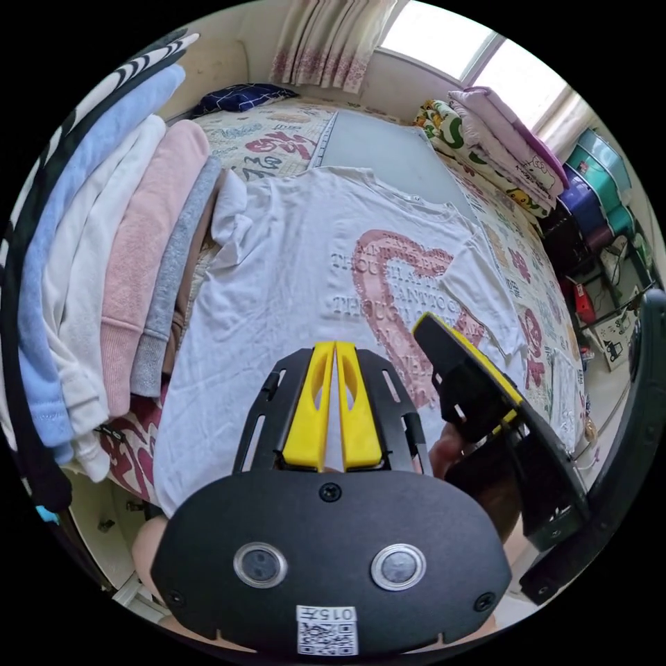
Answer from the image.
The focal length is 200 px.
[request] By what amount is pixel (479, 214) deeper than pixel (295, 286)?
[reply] about 28.7 centimeters
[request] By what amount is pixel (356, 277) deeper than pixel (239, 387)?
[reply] about 7.2 centimeters
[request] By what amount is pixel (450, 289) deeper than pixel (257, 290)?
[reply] about 6.1 centimeters
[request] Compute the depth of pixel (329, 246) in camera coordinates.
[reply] about 30.6 centimeters
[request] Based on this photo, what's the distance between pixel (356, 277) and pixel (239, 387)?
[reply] about 23.6 centimeters
